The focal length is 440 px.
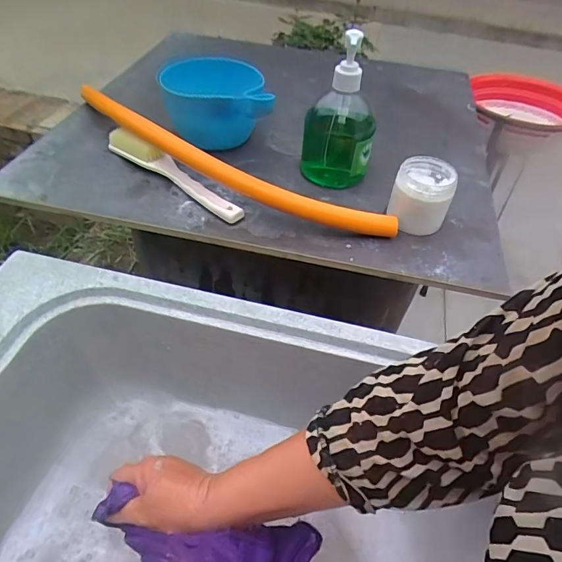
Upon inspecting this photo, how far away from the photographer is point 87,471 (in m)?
0.500

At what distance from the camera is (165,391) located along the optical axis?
0.556 meters

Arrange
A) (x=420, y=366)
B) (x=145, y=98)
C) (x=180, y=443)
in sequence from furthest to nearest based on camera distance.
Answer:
(x=145, y=98) > (x=180, y=443) > (x=420, y=366)

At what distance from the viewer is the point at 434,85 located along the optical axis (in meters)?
0.903

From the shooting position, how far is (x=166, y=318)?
1.539 feet

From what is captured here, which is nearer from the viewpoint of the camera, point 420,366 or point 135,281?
point 420,366

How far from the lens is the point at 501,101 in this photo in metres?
1.611

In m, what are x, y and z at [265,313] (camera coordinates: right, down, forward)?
(-0.016, 0.034, 0.465)

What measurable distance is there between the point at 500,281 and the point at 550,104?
1.424 meters

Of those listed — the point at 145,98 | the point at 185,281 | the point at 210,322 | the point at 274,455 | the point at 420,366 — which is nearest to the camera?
the point at 420,366

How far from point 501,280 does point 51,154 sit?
56.7cm

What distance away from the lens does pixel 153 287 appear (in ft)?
1.573

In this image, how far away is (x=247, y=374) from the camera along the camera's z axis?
1.656 ft

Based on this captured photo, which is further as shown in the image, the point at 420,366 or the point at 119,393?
the point at 119,393

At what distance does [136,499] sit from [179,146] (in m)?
0.363

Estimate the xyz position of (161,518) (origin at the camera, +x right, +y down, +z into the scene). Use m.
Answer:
(-0.097, 0.193, 0.358)

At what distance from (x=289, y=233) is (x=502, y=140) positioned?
106.8cm

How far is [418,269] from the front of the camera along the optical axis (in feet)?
1.527

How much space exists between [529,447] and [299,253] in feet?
0.908

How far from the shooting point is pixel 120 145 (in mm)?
566

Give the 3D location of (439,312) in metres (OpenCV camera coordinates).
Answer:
(0.233, 0.046, 0.649)

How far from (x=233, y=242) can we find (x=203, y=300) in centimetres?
7.1

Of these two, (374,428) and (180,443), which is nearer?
(374,428)
